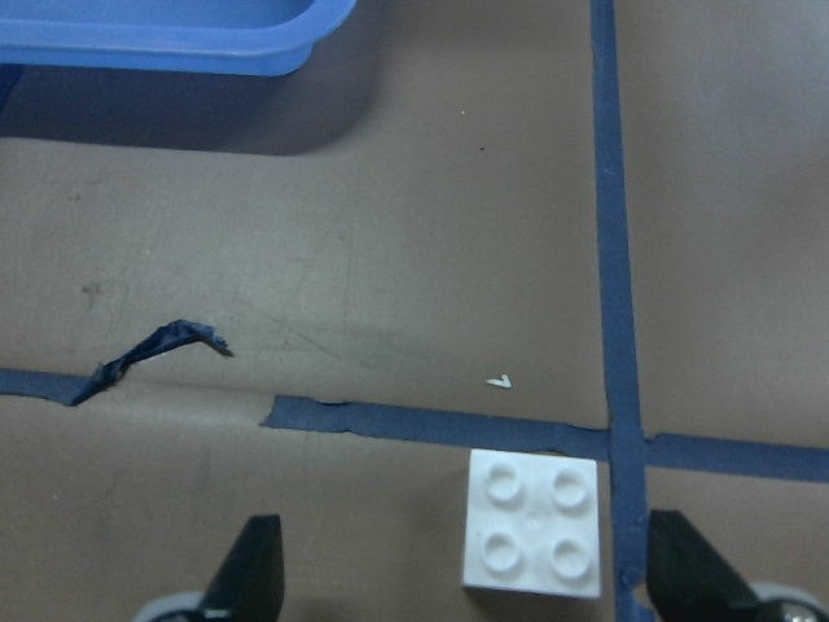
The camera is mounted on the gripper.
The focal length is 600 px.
What vertical jog, in the end effector's frame, puts the fingertips in line with the blue tray at column 157, row 51? Tell me briefly. Answer: Just 0.14 metres up.
Relative to the hand, does the blue tray at column 157, row 51 fall on the left or right? Tell me briefly. Answer: Left, that's it.
What forward distance along the tool axis separates the fingertips from the blue tray at column 157, row 51? Tell me briefly. Answer: Roughly 0.06 metres ahead of the tips.
